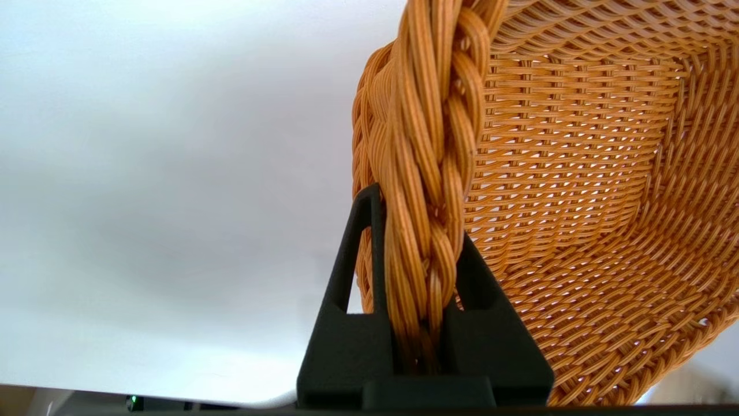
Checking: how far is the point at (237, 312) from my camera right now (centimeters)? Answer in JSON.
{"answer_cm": 25.6}
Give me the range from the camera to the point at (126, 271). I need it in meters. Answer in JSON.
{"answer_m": 0.213}
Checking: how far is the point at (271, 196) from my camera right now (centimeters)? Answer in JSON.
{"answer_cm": 24.6}
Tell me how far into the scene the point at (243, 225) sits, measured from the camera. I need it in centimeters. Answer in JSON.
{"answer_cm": 24.1}
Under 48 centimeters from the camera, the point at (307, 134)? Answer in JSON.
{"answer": true}
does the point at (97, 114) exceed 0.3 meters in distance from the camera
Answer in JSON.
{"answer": false}
